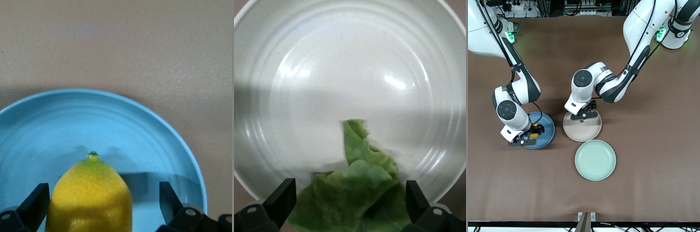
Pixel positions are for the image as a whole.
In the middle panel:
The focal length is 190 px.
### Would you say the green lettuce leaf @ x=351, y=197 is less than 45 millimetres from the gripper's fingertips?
Yes.

